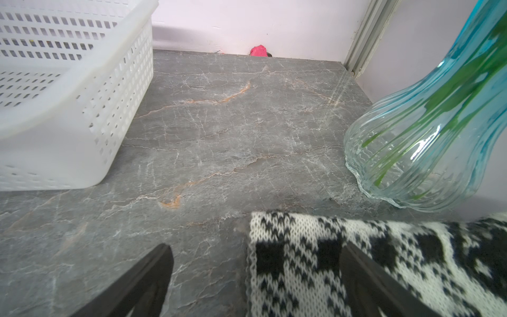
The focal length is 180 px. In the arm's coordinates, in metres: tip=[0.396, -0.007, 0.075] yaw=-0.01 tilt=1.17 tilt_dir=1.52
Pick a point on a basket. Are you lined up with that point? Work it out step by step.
Basket: pixel (76, 52)
Where the gripper would land if lowered straight down: (252, 264)
Offset right in the picture ≈ -0.262 m
Offset up in the picture ≈ 0.252 m
Picture right, in the arm's axes = (cos(yaw), sin(yaw)) = (cos(-0.01), sin(-0.01)) = (1.000, -0.010)
Picture up, in the arm's axes = (-sin(yaw), cos(yaw)) = (0.010, 1.000)
Move = offset right * picture right + offset up * picture up = -0.262 * (1.000, -0.010) + 0.252 * (0.010, 1.000) = (-0.259, 0.255) m
Target = tip + move = (0.396, -0.007) + (-0.259, 0.255) = (0.137, 0.248) m
Distance to move = sqrt((-0.259)^2 + 0.255^2) = 0.363 m
Lined up (within 0.02 m)? 0.363 >= 0.02, so no
